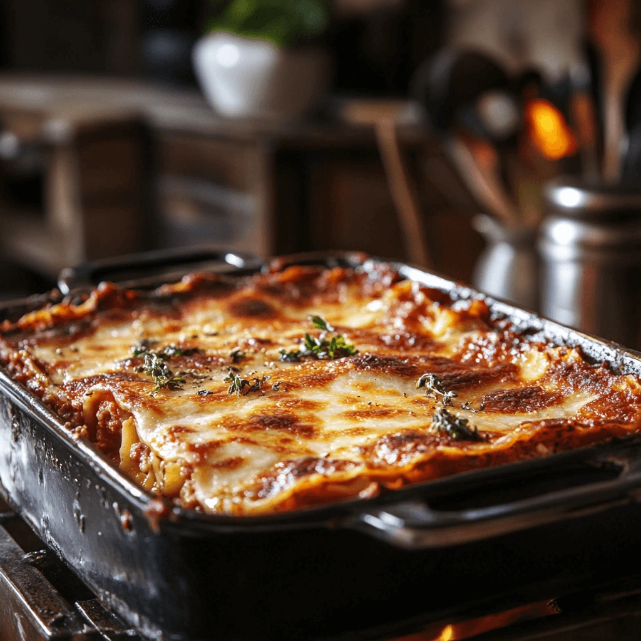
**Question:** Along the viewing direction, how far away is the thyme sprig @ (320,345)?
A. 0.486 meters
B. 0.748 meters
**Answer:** B

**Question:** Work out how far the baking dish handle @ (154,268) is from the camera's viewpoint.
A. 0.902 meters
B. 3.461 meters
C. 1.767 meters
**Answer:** A

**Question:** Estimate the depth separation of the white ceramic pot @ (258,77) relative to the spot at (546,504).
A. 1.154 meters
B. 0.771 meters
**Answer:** B

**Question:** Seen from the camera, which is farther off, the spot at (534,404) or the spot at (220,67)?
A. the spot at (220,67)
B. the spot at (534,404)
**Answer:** A

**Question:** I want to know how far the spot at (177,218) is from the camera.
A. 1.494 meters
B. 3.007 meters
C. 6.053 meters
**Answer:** A

